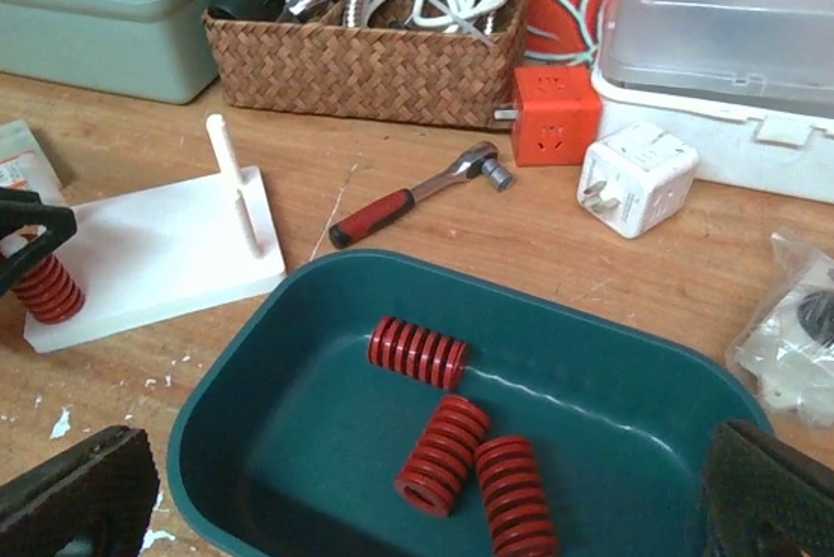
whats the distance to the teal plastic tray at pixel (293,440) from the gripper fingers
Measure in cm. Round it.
~24cm
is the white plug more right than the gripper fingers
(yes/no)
yes
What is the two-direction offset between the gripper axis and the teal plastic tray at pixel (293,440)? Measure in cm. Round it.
left: 7cm, down: 16cm
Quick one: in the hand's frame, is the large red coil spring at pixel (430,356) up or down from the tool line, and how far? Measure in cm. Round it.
down: 12cm
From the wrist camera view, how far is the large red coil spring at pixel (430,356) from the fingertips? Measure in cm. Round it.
~23cm
